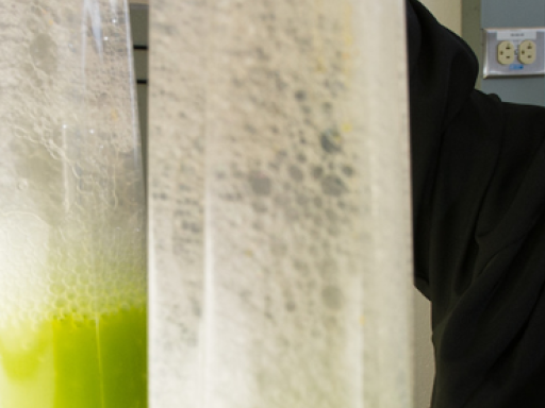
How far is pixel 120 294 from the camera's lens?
1.22ft

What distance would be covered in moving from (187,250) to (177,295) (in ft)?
0.05

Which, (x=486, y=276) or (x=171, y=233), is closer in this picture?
(x=171, y=233)

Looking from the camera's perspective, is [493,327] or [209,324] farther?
[493,327]

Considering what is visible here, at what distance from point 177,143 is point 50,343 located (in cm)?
12

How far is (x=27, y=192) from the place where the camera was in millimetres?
357

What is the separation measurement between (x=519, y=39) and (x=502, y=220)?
63 cm

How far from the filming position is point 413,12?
1.01m

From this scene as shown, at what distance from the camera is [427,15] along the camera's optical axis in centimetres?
101

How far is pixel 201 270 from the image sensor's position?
28 centimetres

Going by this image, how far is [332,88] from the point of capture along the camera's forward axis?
0.25 m

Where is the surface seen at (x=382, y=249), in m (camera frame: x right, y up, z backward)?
(0.03, -0.01, -0.26)

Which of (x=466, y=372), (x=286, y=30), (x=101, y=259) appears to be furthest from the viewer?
(x=466, y=372)

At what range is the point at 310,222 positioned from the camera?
25 centimetres

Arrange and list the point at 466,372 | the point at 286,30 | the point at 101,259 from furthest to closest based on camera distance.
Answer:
1. the point at 466,372
2. the point at 101,259
3. the point at 286,30

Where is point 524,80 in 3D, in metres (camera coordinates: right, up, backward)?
(0.46, 0.23, -1.53)

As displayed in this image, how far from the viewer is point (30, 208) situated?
0.36 metres

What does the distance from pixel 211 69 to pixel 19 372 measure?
17 centimetres

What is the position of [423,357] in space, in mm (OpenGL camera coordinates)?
(274, -279, -1562)

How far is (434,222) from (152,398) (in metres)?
0.78

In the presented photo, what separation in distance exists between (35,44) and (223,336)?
0.53ft

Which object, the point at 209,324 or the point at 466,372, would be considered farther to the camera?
the point at 466,372

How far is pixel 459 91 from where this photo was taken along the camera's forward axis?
3.35 ft
